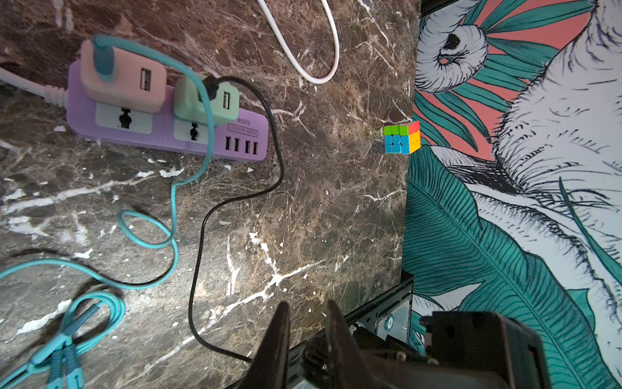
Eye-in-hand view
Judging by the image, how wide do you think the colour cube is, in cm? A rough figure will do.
~7 cm
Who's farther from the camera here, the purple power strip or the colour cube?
the colour cube
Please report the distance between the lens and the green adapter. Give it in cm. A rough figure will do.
~17 cm
